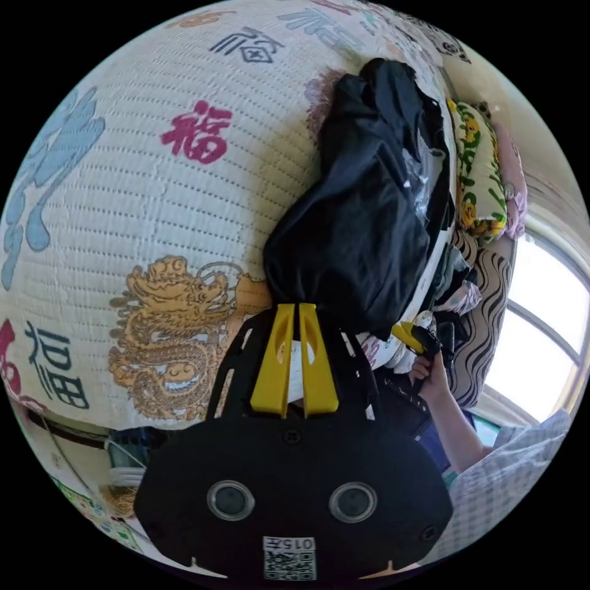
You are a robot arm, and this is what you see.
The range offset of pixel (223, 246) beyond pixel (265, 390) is 4.4 cm.
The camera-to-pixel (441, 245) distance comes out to 55.3 cm.
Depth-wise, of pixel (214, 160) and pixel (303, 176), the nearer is pixel (214, 160).
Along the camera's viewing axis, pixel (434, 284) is 63.7 cm out.
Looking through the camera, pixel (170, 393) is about 12.1 cm away.
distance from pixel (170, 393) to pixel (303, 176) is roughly 22.4 cm
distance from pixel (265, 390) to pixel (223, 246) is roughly 9.5 cm
